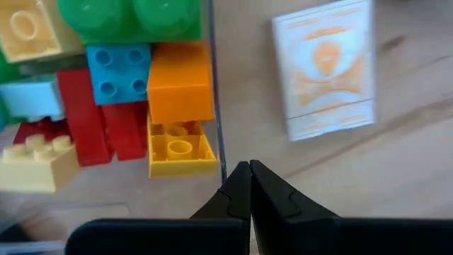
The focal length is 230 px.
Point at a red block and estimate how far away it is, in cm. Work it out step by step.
Location: (83, 112)
Edge pixels: (71, 70), (97, 164)
Apparent span = sqrt((97 - 71)^2 + (164 - 70)^2) = 98 px
Physical span: about 5.6 cm
Depth = focal length * physical span / apparent span = 230 * 5.6 / 98 = 13.1 cm
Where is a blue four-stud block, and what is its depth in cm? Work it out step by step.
Location: (118, 62)
Edge pixels: (118, 46), (119, 103)
Apparent span = sqrt((119 - 118)^2 + (103 - 46)^2) = 57 px
Physical span: about 2.9 cm
Depth = focal length * physical span / apparent span = 230 * 2.9 / 57 = 11.7 cm
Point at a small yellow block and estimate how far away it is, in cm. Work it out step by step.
Location: (181, 154)
Edge pixels: (149, 147), (209, 144)
Apparent span = sqrt((209 - 149)^2 + (147 - 144)^2) = 60 px
Physical span: about 3.1 cm
Depth = focal length * physical span / apparent span = 230 * 3.1 / 60 = 11.9 cm
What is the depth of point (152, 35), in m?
0.109
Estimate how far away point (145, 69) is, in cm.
11.7
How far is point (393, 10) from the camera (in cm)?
16.8
